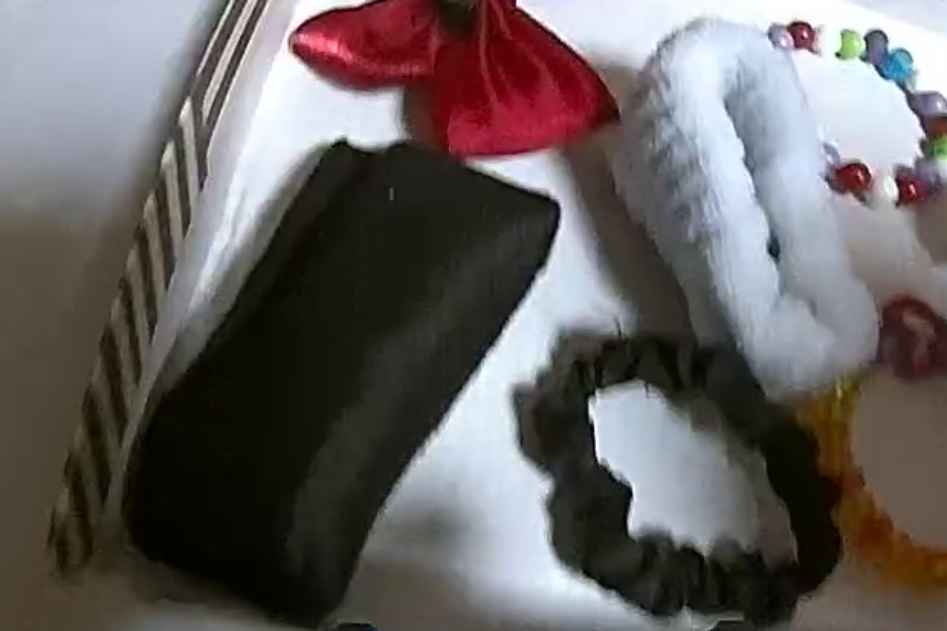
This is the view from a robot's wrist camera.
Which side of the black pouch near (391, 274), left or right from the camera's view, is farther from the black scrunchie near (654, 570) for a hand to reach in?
left
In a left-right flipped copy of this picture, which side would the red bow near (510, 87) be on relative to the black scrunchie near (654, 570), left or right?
right
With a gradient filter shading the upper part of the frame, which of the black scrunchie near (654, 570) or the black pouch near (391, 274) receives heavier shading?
the black pouch
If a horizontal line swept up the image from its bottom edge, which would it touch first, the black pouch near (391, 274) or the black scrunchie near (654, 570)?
the black scrunchie
